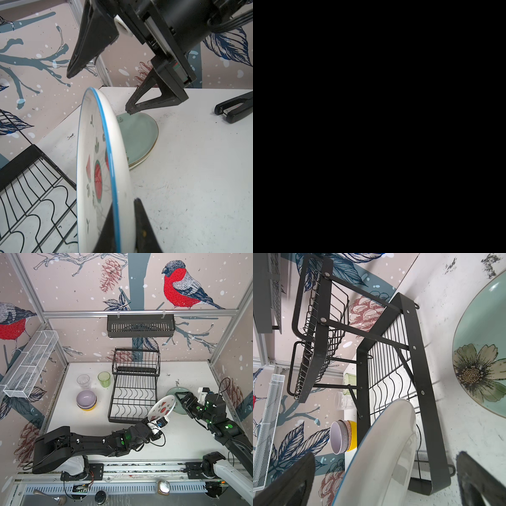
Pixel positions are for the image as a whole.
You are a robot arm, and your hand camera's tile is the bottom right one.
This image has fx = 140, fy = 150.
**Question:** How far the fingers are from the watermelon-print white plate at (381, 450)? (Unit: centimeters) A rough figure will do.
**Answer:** Approx. 2cm

